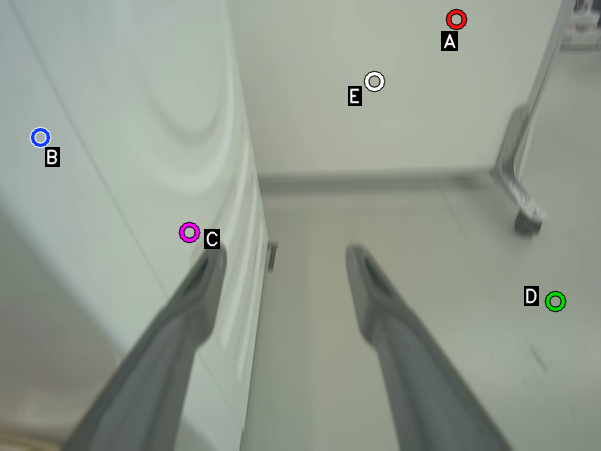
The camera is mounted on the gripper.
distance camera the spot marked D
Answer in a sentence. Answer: It's about 596 millimetres away.
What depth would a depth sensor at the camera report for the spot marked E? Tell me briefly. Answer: Approximately 693 millimetres.
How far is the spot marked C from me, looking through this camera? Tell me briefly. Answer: Around 267 millimetres.
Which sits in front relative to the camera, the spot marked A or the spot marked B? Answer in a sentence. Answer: The spot marked B sits closer.
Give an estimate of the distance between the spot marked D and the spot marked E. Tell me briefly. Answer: Roughly 569 millimetres.
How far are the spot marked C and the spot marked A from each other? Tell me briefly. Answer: Approximately 671 millimetres.
